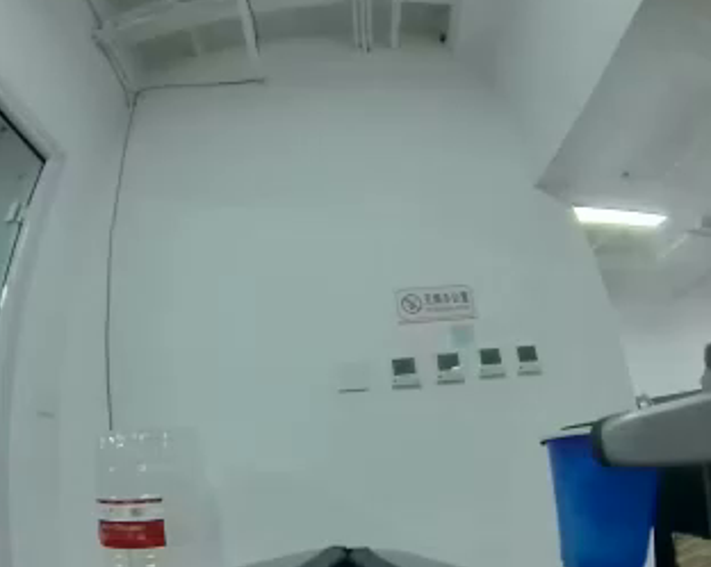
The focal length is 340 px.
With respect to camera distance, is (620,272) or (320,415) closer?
(320,415)

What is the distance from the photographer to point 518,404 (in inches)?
37.38

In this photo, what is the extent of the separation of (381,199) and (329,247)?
0.282 meters

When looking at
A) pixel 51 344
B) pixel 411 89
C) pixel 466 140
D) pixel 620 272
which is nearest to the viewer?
pixel 51 344

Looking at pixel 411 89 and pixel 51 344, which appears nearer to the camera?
pixel 51 344

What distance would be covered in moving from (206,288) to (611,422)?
3.778 feet

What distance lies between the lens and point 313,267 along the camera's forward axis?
115.0 cm

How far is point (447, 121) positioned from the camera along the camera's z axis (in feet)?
5.036

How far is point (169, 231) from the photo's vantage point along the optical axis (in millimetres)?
1227

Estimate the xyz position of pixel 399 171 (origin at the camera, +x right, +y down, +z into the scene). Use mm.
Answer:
(171, -435, 1368)

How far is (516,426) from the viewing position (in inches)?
36.05

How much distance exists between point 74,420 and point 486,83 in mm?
2326

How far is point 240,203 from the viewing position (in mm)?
1283

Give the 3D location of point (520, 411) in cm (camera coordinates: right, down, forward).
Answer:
(50.8, 36.2, 94.0)

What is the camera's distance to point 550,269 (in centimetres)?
118.4

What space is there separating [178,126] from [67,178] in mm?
577

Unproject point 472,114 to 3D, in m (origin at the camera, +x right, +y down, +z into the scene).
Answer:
(0.533, -0.792, 1.572)

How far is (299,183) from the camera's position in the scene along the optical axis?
133.1cm

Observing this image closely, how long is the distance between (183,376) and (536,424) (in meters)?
1.101

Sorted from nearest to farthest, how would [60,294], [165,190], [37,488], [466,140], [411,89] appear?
[37,488]
[60,294]
[165,190]
[466,140]
[411,89]

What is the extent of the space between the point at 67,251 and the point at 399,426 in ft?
4.409

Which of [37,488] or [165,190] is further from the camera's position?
[165,190]

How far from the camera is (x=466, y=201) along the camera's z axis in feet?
4.293
